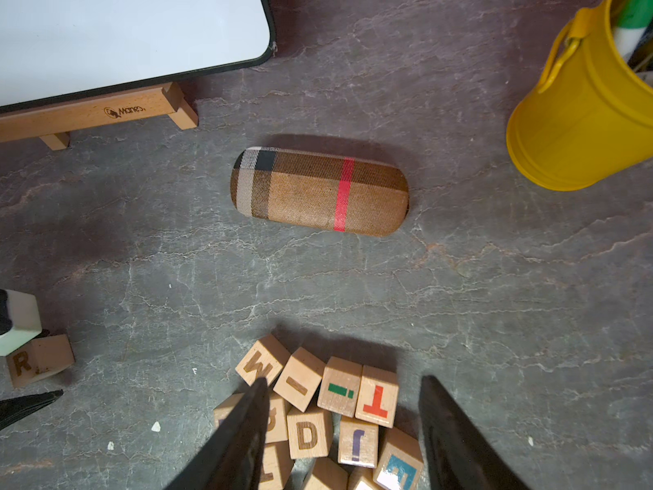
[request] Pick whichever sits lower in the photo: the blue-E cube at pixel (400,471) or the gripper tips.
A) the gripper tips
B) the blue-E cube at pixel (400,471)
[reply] B
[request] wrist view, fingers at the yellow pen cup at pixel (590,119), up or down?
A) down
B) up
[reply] B
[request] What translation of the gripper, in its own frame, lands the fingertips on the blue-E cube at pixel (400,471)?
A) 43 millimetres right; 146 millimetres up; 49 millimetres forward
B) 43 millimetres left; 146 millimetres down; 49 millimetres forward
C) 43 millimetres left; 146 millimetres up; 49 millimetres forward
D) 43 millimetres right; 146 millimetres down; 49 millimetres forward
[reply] D
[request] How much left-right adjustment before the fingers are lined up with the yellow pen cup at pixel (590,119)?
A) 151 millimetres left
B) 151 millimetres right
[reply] B
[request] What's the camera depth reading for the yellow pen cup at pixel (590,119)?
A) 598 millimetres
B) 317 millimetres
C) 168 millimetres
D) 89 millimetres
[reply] C
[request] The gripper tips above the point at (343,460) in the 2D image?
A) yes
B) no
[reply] A
